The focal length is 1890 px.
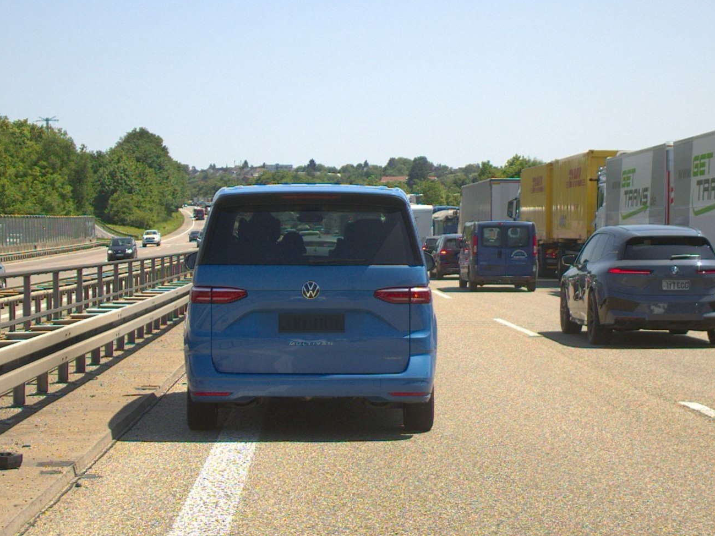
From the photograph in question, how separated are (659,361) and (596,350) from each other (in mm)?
2341

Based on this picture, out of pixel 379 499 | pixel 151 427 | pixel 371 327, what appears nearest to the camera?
pixel 379 499

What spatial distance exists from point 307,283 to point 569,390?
5.89 m

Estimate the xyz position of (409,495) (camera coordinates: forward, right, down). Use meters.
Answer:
(11.07, 0.31, 1.32)

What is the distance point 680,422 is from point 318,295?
146 inches

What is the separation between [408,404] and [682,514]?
326 cm

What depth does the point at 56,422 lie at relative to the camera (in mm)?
14238

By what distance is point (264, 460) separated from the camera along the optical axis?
1262 centimetres

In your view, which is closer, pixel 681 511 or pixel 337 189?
pixel 681 511

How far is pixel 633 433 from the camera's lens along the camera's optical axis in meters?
14.5

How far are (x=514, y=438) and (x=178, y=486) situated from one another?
3.47 metres

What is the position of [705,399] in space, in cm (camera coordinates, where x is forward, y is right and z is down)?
(1773, 326, 122)

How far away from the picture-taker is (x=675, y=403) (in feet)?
56.4

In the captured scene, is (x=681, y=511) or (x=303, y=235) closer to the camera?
(x=681, y=511)

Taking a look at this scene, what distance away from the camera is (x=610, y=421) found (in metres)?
15.5

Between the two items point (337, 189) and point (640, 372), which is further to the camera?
point (640, 372)

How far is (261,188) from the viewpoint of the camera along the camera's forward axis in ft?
45.3

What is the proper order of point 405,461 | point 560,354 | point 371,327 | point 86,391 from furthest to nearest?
point 560,354, point 86,391, point 371,327, point 405,461

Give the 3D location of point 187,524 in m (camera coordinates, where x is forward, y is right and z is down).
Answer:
(9.88, -0.89, 1.34)

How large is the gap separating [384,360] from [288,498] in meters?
2.68

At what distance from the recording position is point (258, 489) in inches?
441

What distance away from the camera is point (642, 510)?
10.3 metres

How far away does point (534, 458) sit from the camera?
507 inches
